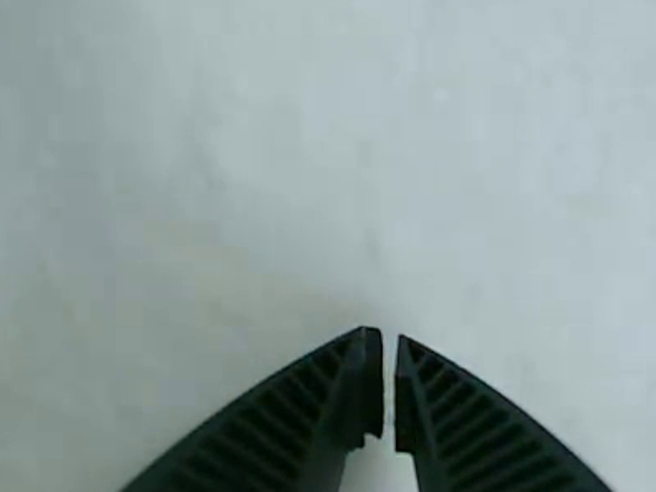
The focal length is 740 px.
What's the z-distance of the spot at pixel (40, 33) from the camera in m?
=> 0.147 m.
Compared with the spot at pixel (537, 474), is the spot at pixel (308, 10) farther from the camera?
=> Yep.
Compute the depth of the spot at pixel (458, 144) in camera coordinates. In m, please.
=> 0.137 m.
How far away does the spot at pixel (300, 67) sit from the point where this was shot in m?
=> 0.141 m.
I'd like the distance from the camera to the spot at pixel (350, 173). In m, please.
=> 0.138 m.
distance from camera to the spot at pixel (135, 183) in m?
=> 0.143 m.
